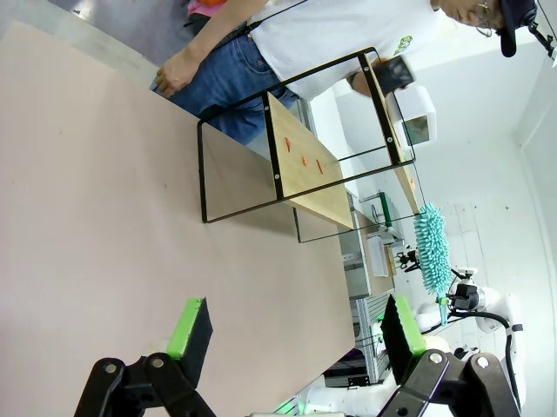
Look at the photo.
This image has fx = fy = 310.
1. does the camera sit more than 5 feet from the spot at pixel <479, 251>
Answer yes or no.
Yes.
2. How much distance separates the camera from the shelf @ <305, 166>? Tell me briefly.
1.9 feet, roughly.
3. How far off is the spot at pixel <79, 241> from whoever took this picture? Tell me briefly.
Depth: 1.1 feet.
